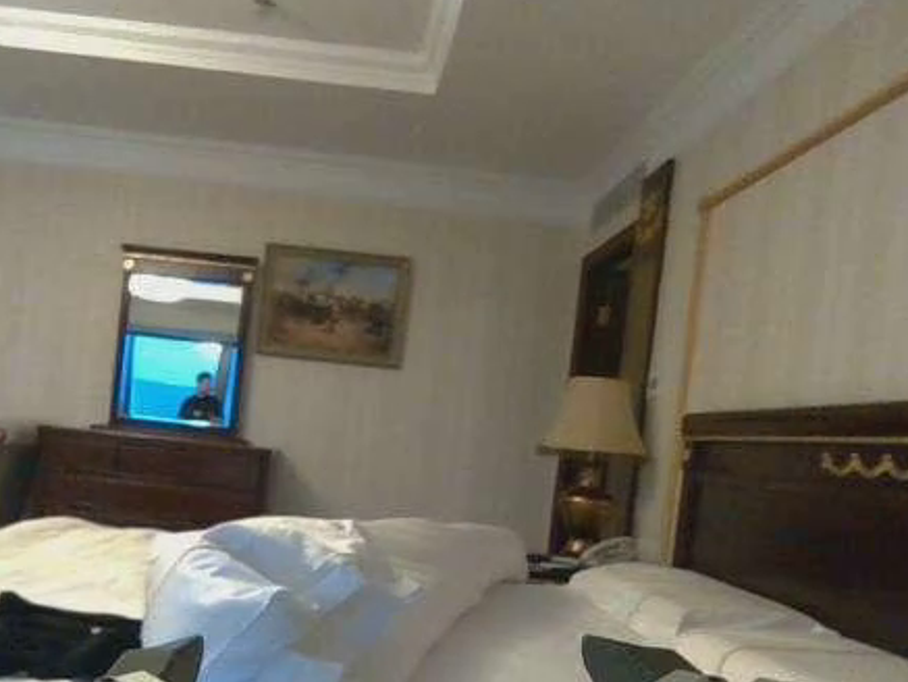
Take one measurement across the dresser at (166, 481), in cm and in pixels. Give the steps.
True size ~ 111.2 cm
Endpoints: (36, 471), (266, 489)
Size in pixels = sqrt((266 - 36)**2 + (489 - 471)**2) = 231 px
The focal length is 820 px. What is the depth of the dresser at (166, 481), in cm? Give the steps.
Depth = focal length * true size / size in pixels = 820 * 111.2 / 231 = 394.7 cm
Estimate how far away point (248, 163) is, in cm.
441.5
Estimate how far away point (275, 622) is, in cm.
91.7
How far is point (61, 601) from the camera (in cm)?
153.8
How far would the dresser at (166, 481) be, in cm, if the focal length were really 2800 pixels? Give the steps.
Depth = focal length * true size / size in pixels = 2800 * 111.2 / 231 = 1347.9 cm
